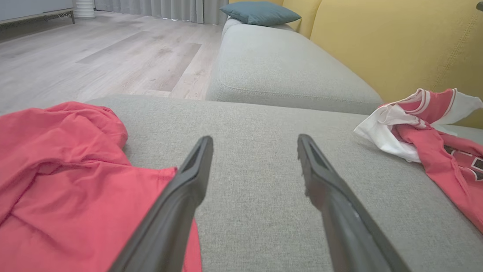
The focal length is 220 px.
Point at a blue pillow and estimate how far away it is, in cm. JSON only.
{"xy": [254, 13], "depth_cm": 151.6}
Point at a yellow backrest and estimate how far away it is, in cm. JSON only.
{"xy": [410, 36], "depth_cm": 64.6}
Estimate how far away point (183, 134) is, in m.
0.311
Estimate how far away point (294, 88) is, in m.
0.616
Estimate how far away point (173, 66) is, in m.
1.590
